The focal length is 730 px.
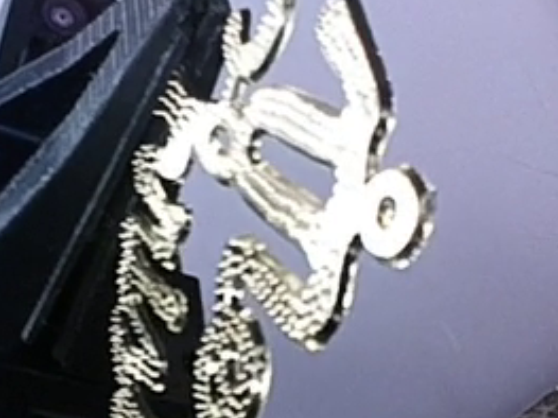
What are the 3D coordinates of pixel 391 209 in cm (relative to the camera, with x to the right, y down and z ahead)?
(1.3, 0.0, 8.1)

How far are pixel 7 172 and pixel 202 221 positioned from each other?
0.477m

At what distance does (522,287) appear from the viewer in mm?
777

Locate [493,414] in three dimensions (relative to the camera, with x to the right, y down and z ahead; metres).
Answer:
(0.247, 0.223, 0.776)

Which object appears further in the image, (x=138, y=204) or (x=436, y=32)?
(x=436, y=32)

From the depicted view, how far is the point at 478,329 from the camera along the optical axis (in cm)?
75.8

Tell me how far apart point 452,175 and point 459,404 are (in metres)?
0.244

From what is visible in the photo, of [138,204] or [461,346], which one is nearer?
[138,204]

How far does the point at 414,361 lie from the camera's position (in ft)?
2.400

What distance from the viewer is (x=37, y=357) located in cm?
14.1

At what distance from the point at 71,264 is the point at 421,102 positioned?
0.620m

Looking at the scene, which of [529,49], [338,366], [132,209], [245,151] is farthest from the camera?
[529,49]

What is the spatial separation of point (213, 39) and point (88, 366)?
72 millimetres

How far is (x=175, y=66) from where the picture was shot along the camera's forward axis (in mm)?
122

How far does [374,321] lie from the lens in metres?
0.710

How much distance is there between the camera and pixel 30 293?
5.18 inches

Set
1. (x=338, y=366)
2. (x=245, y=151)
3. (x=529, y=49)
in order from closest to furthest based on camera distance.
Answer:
(x=245, y=151), (x=338, y=366), (x=529, y=49)

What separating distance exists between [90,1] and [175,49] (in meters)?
0.118

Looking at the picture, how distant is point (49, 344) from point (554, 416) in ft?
2.200

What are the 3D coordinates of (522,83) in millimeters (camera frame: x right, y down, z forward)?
(266, -138, 759)

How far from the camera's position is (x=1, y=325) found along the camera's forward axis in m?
0.133

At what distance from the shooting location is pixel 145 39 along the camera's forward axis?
12.0 centimetres
